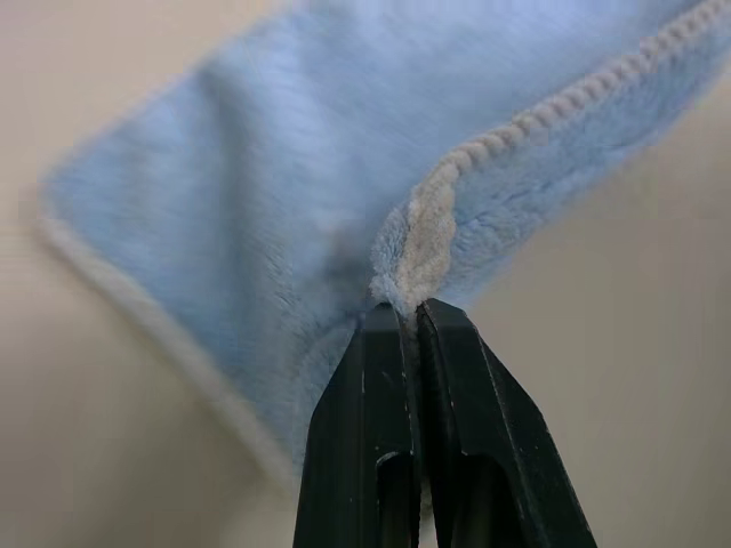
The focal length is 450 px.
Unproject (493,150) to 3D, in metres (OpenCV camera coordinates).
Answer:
(0.028, -0.028, 0.099)

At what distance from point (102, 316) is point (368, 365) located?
105mm

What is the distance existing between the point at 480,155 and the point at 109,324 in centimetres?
11.6

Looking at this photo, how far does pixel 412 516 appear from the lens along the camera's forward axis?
6.1 cm

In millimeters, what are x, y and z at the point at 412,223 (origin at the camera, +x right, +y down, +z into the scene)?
(10, -11, 92)

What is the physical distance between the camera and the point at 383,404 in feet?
0.21

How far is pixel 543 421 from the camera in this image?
0.205 feet

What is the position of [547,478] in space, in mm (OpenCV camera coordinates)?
(23, 25, 56)

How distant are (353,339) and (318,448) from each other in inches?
0.81

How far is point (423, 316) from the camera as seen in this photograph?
3.27 inches

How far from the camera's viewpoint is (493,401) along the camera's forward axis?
2.52 inches

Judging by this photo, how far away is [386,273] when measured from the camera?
0.09m

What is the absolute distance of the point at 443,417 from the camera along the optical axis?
0.209 feet

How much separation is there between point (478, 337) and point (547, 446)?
2.0 centimetres

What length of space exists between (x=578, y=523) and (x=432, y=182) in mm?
66

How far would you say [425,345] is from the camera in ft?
0.26

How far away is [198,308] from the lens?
0.13 metres
